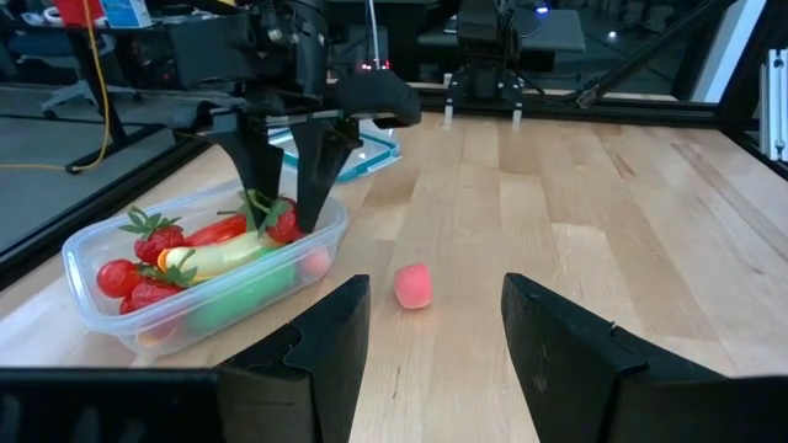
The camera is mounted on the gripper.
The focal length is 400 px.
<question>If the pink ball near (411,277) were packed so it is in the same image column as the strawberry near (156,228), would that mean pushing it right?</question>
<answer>No.</answer>
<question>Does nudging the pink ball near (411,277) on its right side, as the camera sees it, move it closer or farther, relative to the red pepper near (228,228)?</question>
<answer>Closer.</answer>
